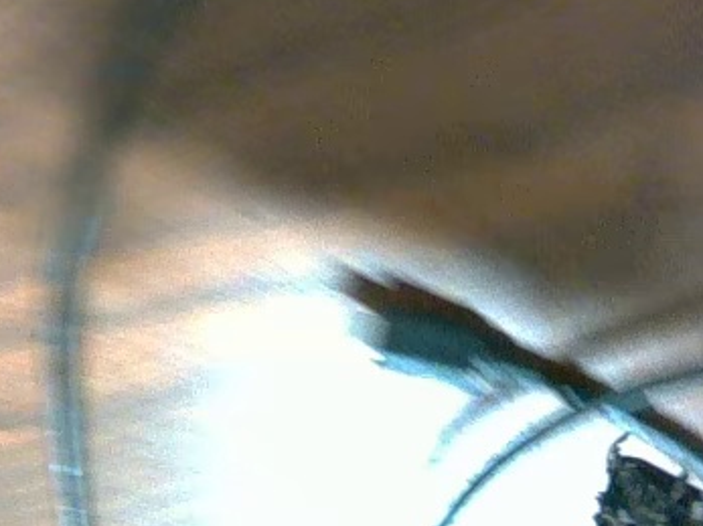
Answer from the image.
In camera coordinates, the surface at 416,448 has a depth of 139 millimeters.
From where the picture was taken, the surface at 554,134 is about 124 millimeters away.
The estimated depth of the surface at 304,227 from the camera is 131 millimeters.
Measured from the camera, the surface at 264,456 is 143 millimeters away.
The distance from the camera to the surface at 685,181 is 124 millimeters.
The range from the camera to the surface at 100,268 is 137 millimeters.
Measured point to point, the surface at 416,448 and the surface at 304,227 are 52 millimeters apart.
